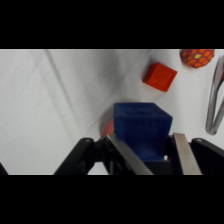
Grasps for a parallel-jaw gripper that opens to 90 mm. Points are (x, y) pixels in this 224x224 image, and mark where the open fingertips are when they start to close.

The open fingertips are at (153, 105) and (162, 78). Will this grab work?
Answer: No

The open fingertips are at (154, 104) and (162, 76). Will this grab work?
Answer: No

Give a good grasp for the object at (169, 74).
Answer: [[142, 73], [172, 82]]

